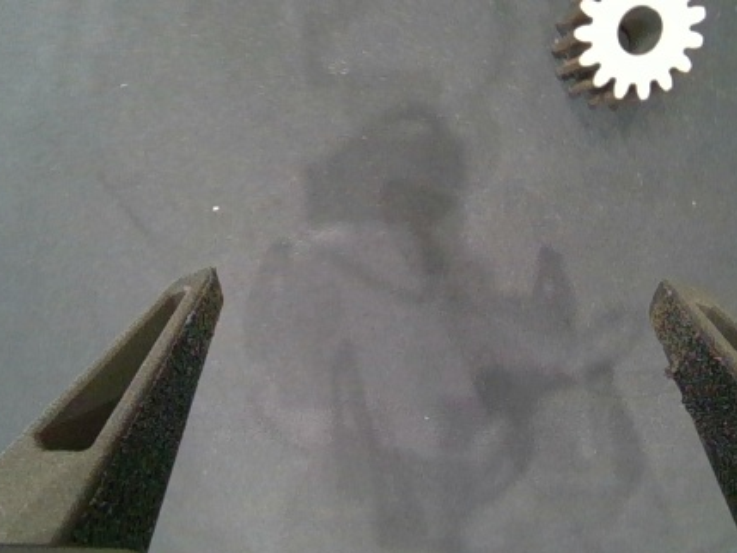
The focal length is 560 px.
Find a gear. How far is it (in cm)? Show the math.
Pixel: (627, 36)
Edges: (554, 54), (684, 54)
Size in the image = 684 − 554 = 130 px
Actual size ≈ 4.2 cm
Depth = focal length × actual size / size in the image = 560 × 4.2 / 130 = 18.1 cm
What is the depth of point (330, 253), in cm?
22.0
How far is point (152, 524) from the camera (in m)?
0.09
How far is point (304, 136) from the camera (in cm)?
20.7
